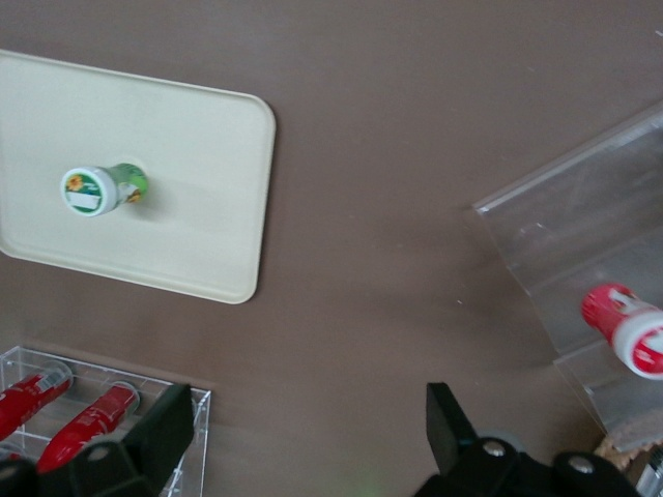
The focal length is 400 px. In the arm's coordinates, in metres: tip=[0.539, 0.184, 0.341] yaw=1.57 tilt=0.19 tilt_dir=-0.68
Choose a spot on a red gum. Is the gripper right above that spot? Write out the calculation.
Red gum: at (625, 327)
Spot straight below the gripper: (364, 213)
Error right in the image ≈ 0.224 m
Error up in the image ≈ -0.064 m
Image right, in the arm's axes = (cos(yaw), sin(yaw)) = (cos(1.57), sin(1.57)) = (0.001, 1.000)
Image up, in the arm's axes = (-sin(yaw), cos(yaw)) = (-1.000, 0.001)
Move = error right × image right + error up × image up = 0.224 × (0.001, 1.000) + (-0.064) × (-1.000, 0.001) = (0.064, 0.224) m
Target = tip + move = (0.539, 0.184) + (0.064, 0.224) = (0.603, 0.408) m
Distance to move = √(0.064² + 0.224²) = 0.233 m
Lined up (within 0.02 m)? 0.233 ≥ 0.02, so no
